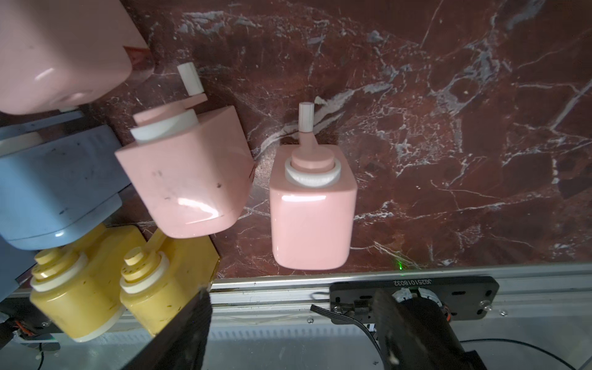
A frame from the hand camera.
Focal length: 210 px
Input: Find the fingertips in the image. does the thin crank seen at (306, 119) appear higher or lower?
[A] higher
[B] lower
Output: A
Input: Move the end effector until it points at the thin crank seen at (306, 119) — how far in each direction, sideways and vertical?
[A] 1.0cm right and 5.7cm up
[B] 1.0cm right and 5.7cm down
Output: A
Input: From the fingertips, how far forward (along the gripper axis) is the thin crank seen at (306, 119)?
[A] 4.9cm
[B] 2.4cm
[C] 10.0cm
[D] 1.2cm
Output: C
